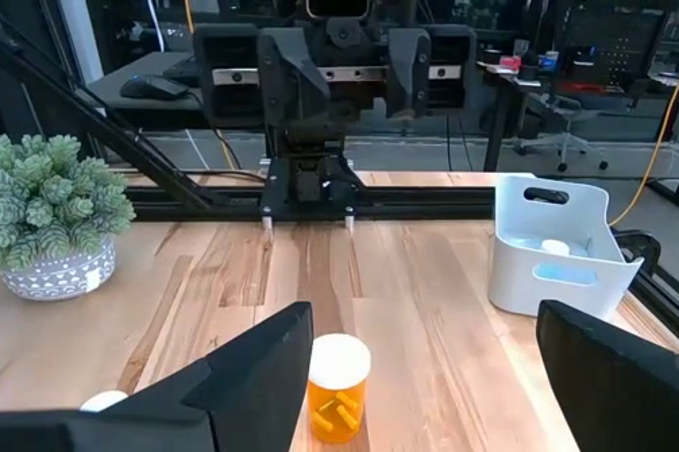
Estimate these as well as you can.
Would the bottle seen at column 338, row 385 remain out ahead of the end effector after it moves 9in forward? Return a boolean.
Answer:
false
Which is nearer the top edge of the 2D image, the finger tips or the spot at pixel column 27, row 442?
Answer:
the finger tips
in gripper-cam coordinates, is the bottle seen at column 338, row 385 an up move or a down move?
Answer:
down
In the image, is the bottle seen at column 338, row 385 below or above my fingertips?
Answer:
below
